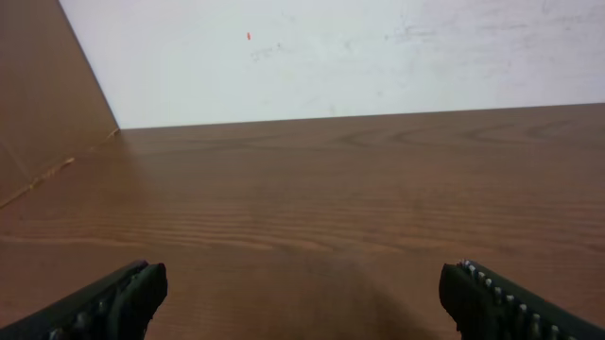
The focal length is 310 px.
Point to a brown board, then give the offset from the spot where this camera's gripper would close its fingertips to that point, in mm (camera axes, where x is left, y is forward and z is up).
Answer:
(47, 104), offset (463, 452, 153)

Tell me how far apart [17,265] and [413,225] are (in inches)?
17.97

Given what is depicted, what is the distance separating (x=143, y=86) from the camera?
0.642m

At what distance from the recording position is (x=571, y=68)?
1.669 feet

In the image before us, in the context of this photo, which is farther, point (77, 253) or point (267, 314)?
point (77, 253)

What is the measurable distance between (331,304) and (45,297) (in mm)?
290

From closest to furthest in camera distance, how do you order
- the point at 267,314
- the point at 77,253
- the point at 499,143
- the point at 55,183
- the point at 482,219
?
the point at 267,314 < the point at 482,219 < the point at 77,253 < the point at 499,143 < the point at 55,183

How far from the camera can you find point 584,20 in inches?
18.58

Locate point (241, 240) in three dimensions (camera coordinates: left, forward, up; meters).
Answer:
(0.072, 0.348, -0.079)

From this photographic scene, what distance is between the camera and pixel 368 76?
56.0cm

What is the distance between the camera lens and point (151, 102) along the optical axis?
65.9 centimetres

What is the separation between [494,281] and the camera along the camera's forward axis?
3.01 inches

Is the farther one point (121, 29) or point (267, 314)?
point (121, 29)

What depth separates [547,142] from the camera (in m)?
0.445

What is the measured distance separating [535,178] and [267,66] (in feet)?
1.509

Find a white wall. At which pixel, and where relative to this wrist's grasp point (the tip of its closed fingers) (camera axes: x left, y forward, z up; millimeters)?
(359,57), offset (-98, 451, 235)

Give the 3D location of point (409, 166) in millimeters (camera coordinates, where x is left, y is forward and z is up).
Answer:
(-147, 433, 5)

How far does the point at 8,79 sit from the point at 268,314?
1.857ft

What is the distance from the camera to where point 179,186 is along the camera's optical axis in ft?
1.517
